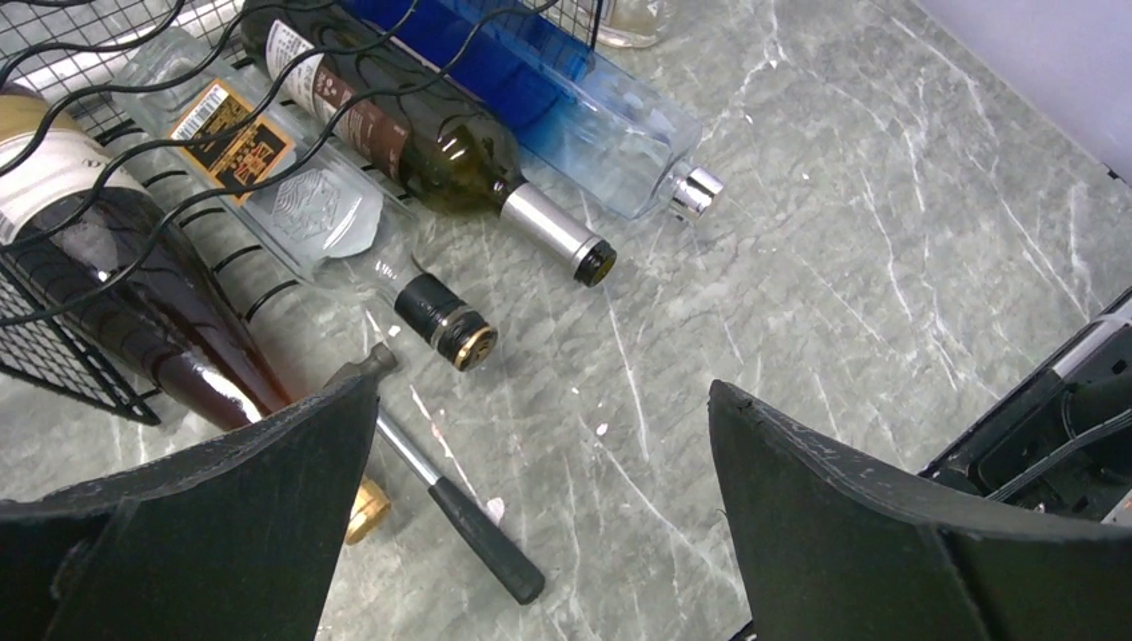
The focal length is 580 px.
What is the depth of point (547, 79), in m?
0.356
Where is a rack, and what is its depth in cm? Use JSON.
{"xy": [68, 39], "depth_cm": 41.8}
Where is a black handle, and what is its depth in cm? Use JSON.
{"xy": [505, 560], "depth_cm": 30.5}
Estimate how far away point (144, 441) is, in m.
0.317
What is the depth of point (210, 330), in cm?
28.9
